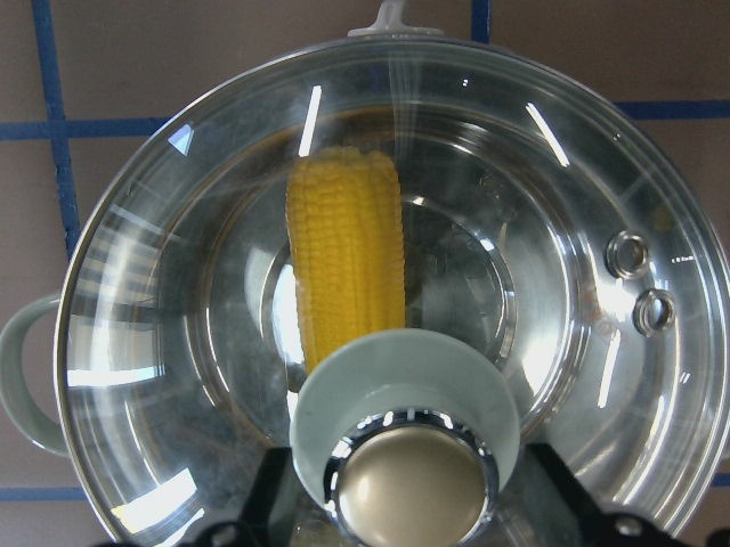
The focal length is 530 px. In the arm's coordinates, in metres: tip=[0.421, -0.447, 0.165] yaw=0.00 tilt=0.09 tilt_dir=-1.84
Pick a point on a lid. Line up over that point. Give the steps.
Lid: at (564, 253)
Where the gripper would land: (407, 468)
Offset right in the picture ≈ 0.078 m
Offset up in the picture ≈ 0.050 m
Picture right, in the arm's axes = (cos(yaw), sin(yaw)) = (cos(0.00), sin(0.00)) = (1.000, 0.000)
Picture up, in the arm's axes = (-sin(yaw), cos(yaw)) = (0.000, 1.000)
Move = offset right × picture right + offset up × picture up = 0.078 × (1.000, 0.000) + 0.050 × (0.000, 1.000) = (0.078, 0.050) m
Goal = tip + move = (0.421, -0.447) + (0.078, 0.050) = (0.499, -0.397) m
Length of the move = √(0.078² + 0.050²) = 0.093 m
Lined up to begin with (within 0.02 m)? 0.093 ≥ 0.02, so no
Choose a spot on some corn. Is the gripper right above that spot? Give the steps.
Corn: at (343, 193)
Where the gripper would land: (407, 468)
Offset right in the picture ≈ -0.022 m
Offset up in the picture ≈ 0.080 m
Picture right, in the arm's axes = (cos(yaw), sin(yaw)) = (cos(0.00), sin(0.00)) = (1.000, 0.000)
Picture up, in the arm's axes = (-sin(yaw), cos(yaw)) = (0.000, 1.000)
Move = offset right × picture right + offset up × picture up = -0.022 × (1.000, 0.000) + 0.080 × (0.000, 1.000) = (-0.022, 0.080) m
Goal = tip + move = (0.421, -0.447) + (-0.022, 0.080) = (0.399, -0.367) m
Length of the move = √((-0.022)² + 0.080²) = 0.083 m
Lined up (within 0.02 m)? 0.083 ≥ 0.02, so no
